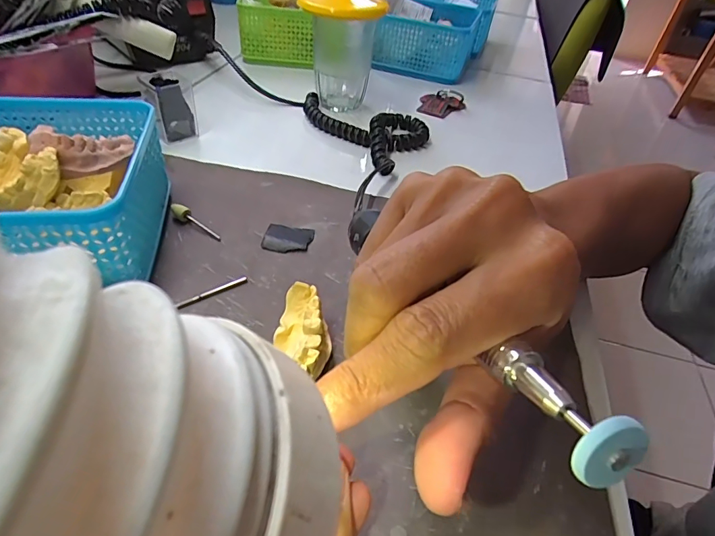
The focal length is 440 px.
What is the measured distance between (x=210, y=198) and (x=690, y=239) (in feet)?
1.11

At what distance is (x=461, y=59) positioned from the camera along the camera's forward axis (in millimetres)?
543

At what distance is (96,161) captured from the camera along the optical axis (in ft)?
0.89

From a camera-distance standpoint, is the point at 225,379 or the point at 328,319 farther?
the point at 328,319

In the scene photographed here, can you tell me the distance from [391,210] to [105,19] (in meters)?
0.37

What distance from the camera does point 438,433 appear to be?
0.429 ft

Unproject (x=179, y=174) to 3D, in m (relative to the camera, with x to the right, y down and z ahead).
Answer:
(-0.141, -0.074, 0.352)

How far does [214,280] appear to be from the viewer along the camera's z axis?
0.874ft

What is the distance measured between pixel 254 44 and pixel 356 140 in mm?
229

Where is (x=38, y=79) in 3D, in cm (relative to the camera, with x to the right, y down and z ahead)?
(-27.3, -16.1, 38.1)

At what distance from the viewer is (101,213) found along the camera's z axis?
207 mm

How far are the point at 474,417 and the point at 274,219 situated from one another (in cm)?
22.1

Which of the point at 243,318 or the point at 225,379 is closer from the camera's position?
the point at 225,379

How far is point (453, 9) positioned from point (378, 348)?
64.5 centimetres

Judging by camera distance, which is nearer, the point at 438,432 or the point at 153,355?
the point at 153,355

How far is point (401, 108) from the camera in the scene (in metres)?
0.59

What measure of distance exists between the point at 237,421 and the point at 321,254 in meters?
0.24

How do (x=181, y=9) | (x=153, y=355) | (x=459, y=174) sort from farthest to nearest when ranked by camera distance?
(x=181, y=9), (x=459, y=174), (x=153, y=355)

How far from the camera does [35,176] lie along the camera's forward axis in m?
0.24

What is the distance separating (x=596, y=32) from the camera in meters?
0.92

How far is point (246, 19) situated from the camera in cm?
52.2

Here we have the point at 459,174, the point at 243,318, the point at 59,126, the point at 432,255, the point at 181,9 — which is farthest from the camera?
the point at 181,9

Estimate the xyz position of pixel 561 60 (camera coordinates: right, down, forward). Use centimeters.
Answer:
(41.9, -42.6, 92.3)
